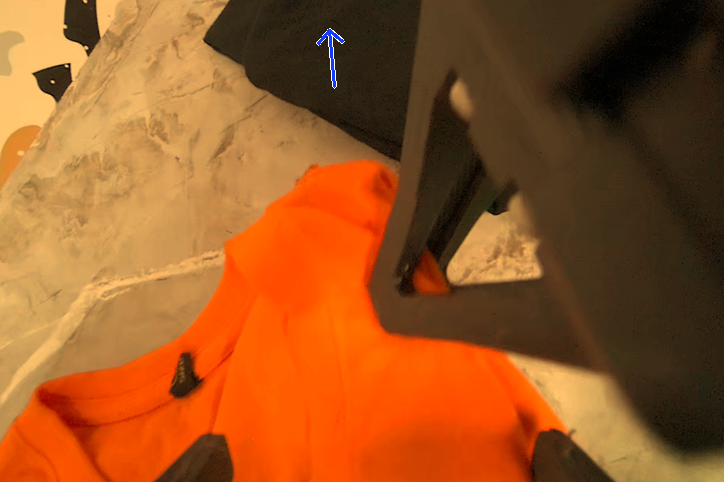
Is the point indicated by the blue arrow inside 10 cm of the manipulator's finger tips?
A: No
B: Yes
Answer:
A
